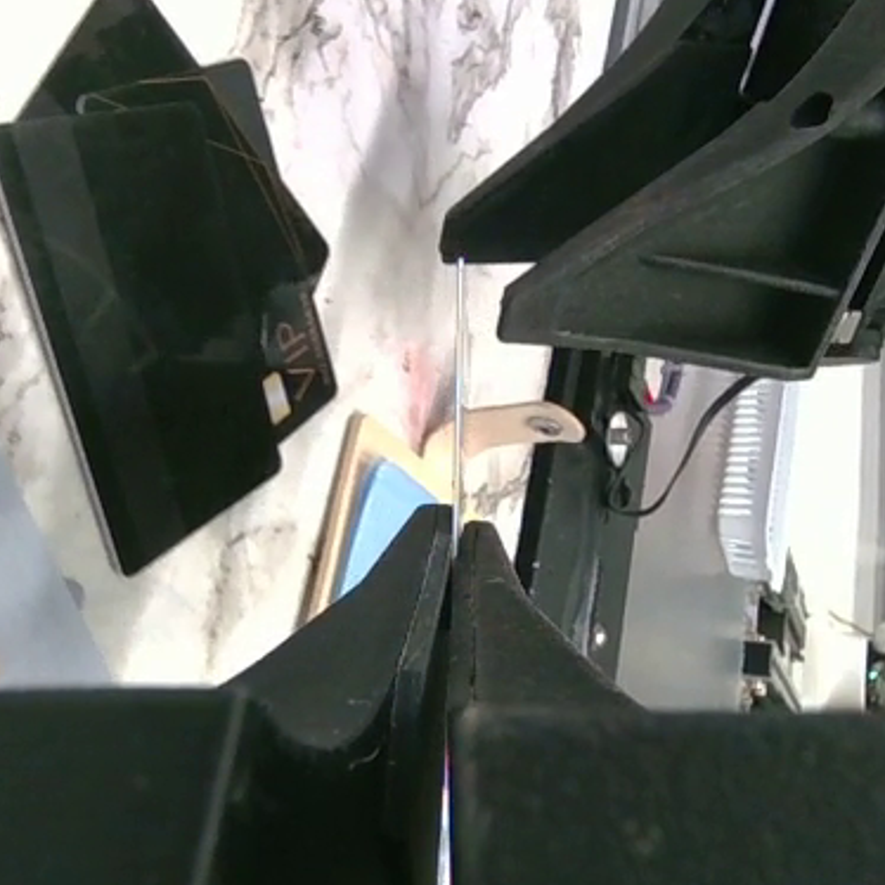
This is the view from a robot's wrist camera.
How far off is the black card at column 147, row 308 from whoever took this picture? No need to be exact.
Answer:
18 cm
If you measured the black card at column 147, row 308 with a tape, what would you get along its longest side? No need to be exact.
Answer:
8 cm
